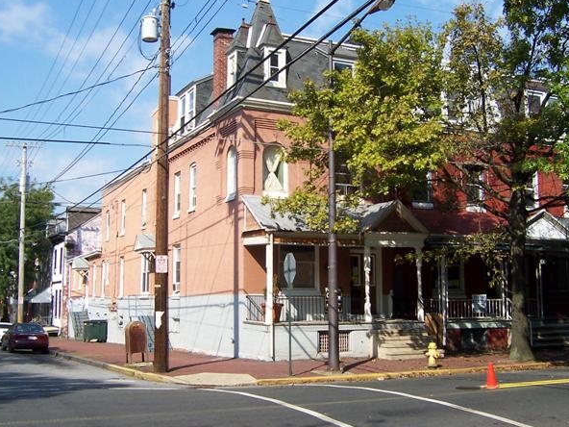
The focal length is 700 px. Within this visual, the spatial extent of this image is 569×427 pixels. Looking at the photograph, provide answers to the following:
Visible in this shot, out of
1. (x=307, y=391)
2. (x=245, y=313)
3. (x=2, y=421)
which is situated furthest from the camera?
(x=245, y=313)

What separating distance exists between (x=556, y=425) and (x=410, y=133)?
9.79m

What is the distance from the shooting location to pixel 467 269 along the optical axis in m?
27.2

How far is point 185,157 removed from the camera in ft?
94.7

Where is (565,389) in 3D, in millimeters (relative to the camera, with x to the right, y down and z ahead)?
(5755, 3608, 14284)

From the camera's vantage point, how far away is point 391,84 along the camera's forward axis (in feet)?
63.5

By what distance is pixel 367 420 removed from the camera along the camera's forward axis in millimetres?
10741

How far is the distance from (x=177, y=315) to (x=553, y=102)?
1724cm

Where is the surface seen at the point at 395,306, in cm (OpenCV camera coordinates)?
(410, 342, 2582)

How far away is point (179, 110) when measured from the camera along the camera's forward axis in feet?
99.9

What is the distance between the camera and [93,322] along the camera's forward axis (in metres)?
37.9

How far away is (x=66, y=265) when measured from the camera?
50.7m

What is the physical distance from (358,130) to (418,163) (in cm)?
181

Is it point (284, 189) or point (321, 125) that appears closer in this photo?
point (321, 125)

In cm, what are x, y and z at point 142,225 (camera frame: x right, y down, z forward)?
(-698, 59, 3453)

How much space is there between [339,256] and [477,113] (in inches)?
278

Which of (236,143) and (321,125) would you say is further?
(236,143)

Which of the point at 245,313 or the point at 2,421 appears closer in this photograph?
the point at 2,421

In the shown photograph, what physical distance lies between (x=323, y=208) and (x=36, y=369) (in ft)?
34.8

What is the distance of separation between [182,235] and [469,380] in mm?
15144

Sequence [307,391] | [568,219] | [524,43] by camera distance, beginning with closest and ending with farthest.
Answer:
[307,391]
[524,43]
[568,219]

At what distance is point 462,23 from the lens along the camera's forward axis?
1964 centimetres

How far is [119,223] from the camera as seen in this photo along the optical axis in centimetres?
3847
